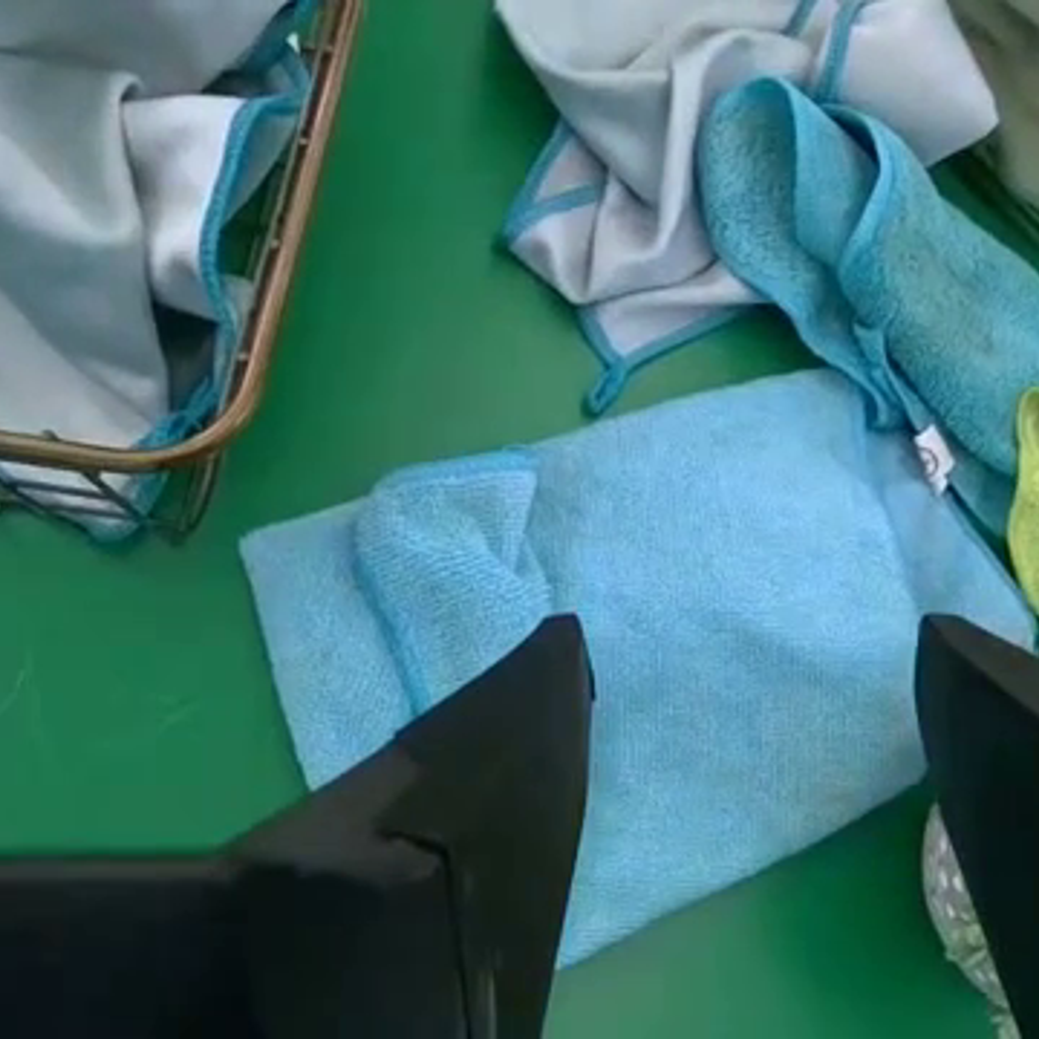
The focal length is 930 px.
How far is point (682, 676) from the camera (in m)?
0.30
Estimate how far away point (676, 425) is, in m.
0.34
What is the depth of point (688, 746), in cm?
29.6
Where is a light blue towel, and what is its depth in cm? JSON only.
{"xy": [636, 636], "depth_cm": 29.6}
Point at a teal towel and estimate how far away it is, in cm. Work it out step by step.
Pixel: (881, 246)
Edges: (711, 116), (1015, 408)
Size in pixels = sqrt((1015 - 711)**2 + (408 - 116)**2) = 422 px
True size ~ 16.3 cm
Depth = focal length * true size / size in pixels = 930 * 16.3 / 422 = 35.9 cm
